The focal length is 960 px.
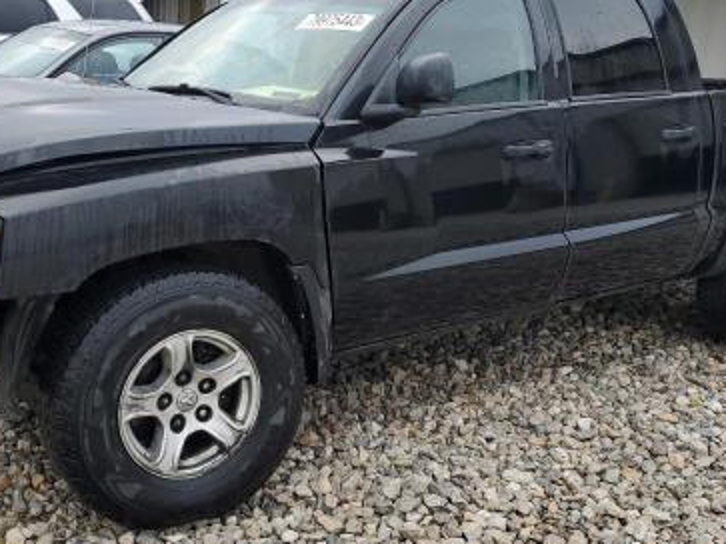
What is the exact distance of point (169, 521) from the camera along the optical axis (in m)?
3.07

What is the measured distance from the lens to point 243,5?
435 cm

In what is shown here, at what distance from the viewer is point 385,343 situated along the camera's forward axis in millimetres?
3627

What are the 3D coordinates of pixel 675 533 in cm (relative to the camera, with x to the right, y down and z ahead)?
(109, 92, 344)

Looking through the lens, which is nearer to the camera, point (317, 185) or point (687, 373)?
point (317, 185)

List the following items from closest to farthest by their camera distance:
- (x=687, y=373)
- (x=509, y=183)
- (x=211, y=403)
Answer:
(x=211, y=403)
(x=509, y=183)
(x=687, y=373)

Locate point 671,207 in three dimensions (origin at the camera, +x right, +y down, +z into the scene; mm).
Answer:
(1414, -300, 4475)

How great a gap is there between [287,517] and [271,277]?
0.83 meters

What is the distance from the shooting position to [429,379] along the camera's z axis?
452cm

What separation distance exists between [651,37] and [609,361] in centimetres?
162

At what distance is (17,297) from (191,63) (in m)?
1.65

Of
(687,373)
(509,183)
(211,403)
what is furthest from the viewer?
(687,373)

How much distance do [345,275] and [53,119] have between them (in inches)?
43.7

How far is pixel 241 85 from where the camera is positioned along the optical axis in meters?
3.69

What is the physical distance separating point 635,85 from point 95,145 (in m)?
2.61

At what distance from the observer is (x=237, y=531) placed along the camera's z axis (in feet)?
10.5

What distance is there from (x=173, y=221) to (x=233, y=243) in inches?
12.2

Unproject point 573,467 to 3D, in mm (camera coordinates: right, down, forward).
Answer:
(829, 771, 3855)

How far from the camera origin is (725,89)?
5151 millimetres

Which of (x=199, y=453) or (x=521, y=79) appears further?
(x=521, y=79)

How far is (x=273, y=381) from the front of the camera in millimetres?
3185

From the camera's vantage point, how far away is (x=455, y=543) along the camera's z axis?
3262 millimetres
